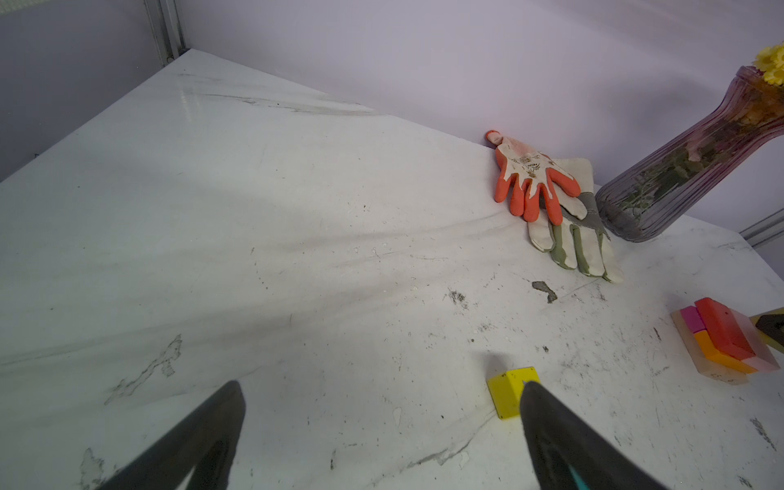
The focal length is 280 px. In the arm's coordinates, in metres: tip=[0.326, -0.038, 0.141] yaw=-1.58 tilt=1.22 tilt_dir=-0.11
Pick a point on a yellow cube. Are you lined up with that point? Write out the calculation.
Yellow cube: pixel (507, 383)
Where the gripper would land if lowered straight down: (332, 454)
Gap right in the picture ~ 0.129 m
Gap up in the picture ~ 0.042 m
Picture right, in the arm's axes = (cos(yaw), sin(yaw)) = (cos(-1.58), sin(-1.58)) = (-0.009, -1.000)
Picture up, in the arm's axes = (-sin(yaw), cos(yaw)) = (1.000, -0.009)
Move = gap right * picture right + gap up * picture up = 0.129 * (-0.009, -1.000) + 0.042 * (1.000, -0.009) = (0.041, -0.129) m
New position = tip + move = (0.326, -0.038) + (0.041, -0.129) = (0.367, -0.167) m
Distance to move = sqrt(0.041**2 + (-0.129)**2) = 0.135 m
Lined up (within 0.02 m)? 0.135 >= 0.02, so no
